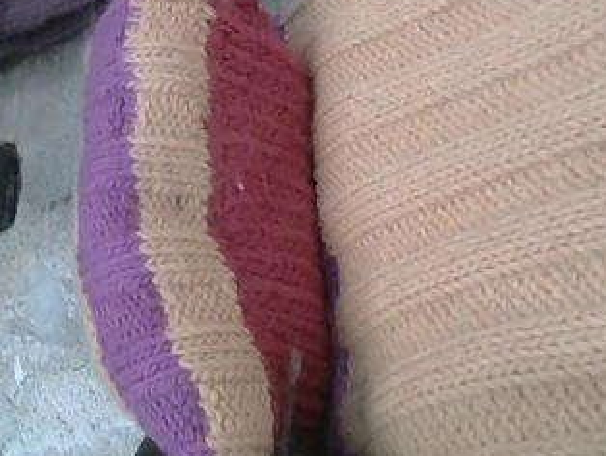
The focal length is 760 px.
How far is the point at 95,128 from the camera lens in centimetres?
9.0

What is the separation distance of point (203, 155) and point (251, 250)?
0.013 metres

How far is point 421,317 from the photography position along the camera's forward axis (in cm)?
8.6

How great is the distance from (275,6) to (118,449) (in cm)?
8.3

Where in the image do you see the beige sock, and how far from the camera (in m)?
(550,227), 0.080 m

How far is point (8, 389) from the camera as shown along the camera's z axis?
160 mm

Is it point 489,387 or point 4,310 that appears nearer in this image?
point 489,387

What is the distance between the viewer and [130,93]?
89 mm

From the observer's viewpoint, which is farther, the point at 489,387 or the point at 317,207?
the point at 317,207

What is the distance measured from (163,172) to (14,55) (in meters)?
0.129

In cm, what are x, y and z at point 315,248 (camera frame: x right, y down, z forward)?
(0.1, 0.3, 9.9)

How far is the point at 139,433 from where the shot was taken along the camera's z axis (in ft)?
0.427

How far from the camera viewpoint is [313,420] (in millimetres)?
94

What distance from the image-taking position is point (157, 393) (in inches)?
3.09

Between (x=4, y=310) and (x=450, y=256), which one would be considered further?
(x=4, y=310)

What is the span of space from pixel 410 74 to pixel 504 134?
0.052ft

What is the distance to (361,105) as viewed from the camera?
0.323 feet

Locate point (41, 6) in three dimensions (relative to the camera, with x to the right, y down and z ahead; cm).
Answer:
(-6.1, -5.2, 16.9)
